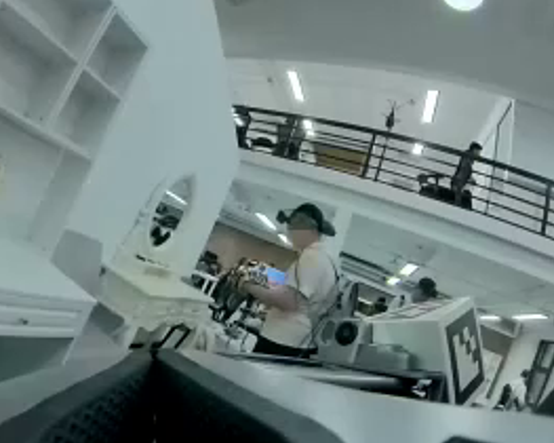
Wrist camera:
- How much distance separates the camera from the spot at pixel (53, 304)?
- approximately 89.3 cm
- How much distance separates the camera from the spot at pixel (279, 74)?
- approximately 599.3 cm
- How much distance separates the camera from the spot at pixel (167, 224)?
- approximately 249.2 cm
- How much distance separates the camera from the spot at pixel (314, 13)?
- approximately 517.7 cm
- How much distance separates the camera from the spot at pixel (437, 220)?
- approximately 492.9 cm
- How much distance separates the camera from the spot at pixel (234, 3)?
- approximately 508.9 cm
